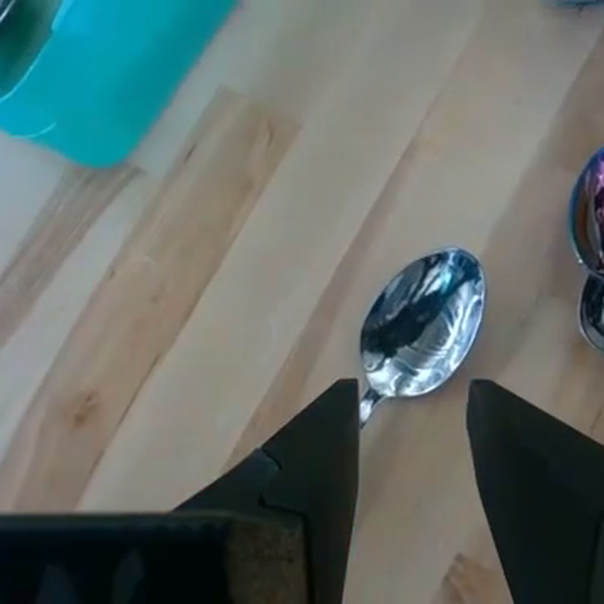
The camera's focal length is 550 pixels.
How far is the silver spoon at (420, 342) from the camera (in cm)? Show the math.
Actual span ~ 3.8 cm
Edges: (372, 306), (456, 368)
Span in the image = sqrt((456 - 372)**2 + (368 - 306)**2) = 104 px
Depth = focal length * actual span / span in the image = 550 * 3.8 / 104 = 20.1 cm
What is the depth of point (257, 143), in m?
0.23
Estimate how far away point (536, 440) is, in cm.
7.7
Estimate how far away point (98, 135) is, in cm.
21.8
